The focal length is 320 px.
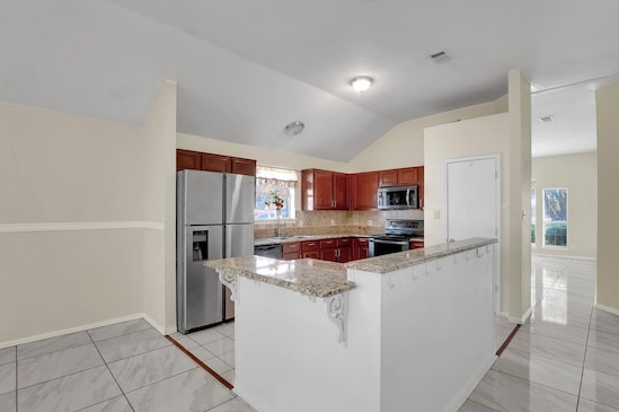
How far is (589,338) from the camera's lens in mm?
3357

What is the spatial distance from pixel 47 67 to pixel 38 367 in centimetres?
268

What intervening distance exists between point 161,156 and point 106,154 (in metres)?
0.77

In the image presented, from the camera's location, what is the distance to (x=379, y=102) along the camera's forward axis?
4.89 m

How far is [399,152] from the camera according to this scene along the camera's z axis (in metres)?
6.02

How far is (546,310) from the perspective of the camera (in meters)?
4.21

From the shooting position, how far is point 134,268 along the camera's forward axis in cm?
386

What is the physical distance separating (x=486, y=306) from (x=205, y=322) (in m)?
2.82

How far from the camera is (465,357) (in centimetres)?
234

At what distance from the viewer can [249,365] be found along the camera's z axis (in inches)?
86.0

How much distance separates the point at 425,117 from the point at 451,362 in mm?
4490

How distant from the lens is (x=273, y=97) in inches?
172

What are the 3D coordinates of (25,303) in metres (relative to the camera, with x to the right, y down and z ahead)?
(-2.86, 0.98, 3.13)

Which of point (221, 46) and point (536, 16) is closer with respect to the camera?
point (536, 16)

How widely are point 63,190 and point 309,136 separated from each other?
11.7 feet

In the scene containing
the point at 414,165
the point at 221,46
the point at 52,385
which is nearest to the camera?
the point at 52,385

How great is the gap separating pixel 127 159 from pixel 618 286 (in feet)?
20.8

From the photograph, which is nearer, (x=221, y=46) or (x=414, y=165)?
(x=221, y=46)

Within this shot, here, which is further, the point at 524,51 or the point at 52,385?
the point at 524,51

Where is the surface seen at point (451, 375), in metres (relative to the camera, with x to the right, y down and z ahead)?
(0.94, 1.13, 2.14)

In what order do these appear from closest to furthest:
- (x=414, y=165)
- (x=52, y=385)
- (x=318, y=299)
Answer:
(x=318, y=299)
(x=52, y=385)
(x=414, y=165)

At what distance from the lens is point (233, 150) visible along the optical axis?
5.01 m

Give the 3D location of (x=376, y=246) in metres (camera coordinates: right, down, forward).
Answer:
(1.15, 0.70, 5.54)
